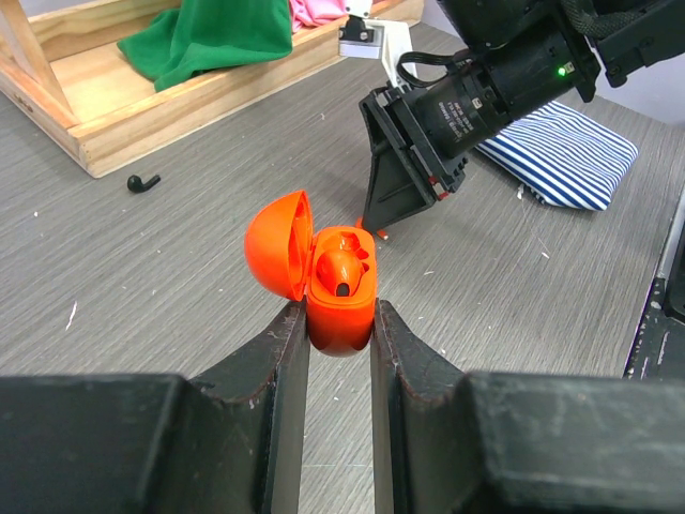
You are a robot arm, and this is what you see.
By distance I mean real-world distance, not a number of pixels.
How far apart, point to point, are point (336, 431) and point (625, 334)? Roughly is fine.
0.27 metres
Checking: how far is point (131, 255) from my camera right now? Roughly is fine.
0.36 metres
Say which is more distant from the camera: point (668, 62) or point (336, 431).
Point (668, 62)
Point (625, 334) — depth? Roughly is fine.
0.36 metres
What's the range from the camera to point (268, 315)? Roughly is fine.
0.34 metres
